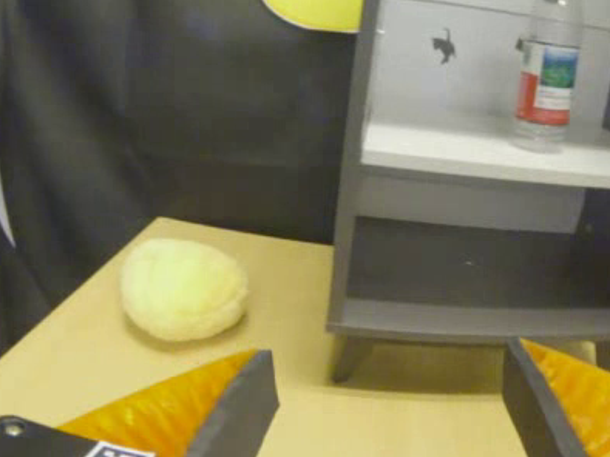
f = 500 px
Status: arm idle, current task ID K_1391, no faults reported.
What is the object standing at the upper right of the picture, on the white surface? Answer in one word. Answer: Bottle
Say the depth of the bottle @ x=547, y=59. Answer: Roughly 42.7 centimeters.
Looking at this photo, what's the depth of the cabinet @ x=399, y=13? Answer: Depth: 62.1 centimeters.
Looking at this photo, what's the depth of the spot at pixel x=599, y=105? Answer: It's about 63.1 centimeters away.
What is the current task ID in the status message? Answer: The task ID is K_1391.
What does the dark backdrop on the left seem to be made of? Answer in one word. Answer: Fabric
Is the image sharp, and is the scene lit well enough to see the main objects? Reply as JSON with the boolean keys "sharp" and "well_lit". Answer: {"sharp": false, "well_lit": true}
